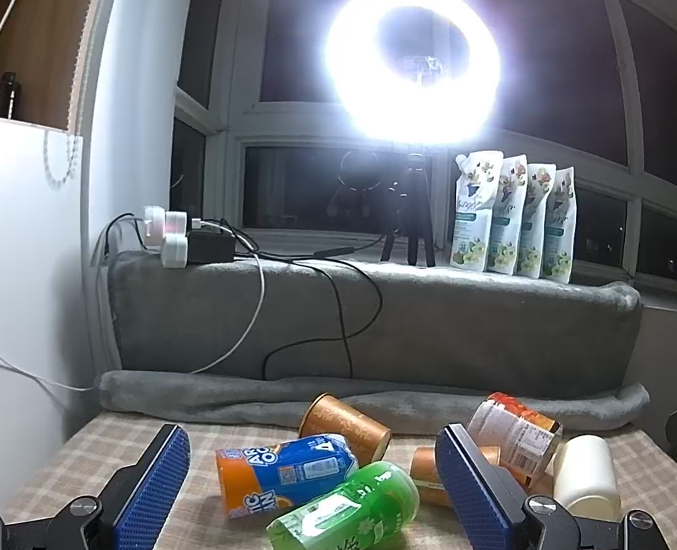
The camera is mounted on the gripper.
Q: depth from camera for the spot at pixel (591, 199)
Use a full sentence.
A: From the lens, the spot at pixel (591, 199) is about 1.259 m away.
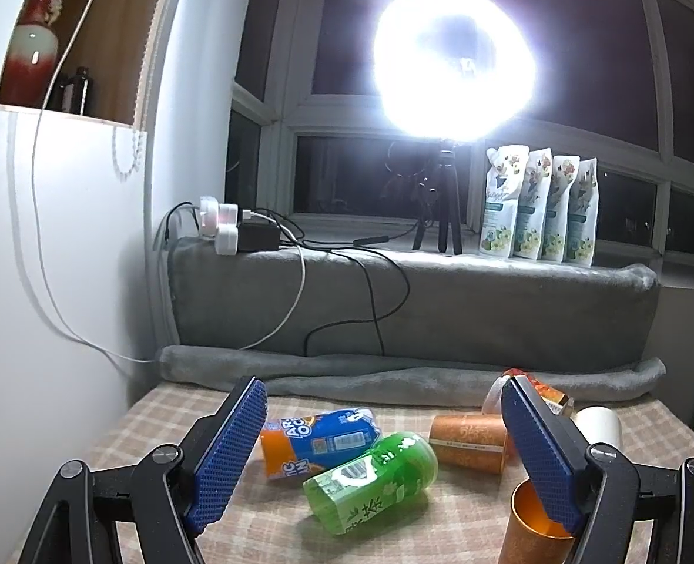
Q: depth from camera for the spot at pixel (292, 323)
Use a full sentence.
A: From the lens, the spot at pixel (292, 323) is about 0.542 m away.
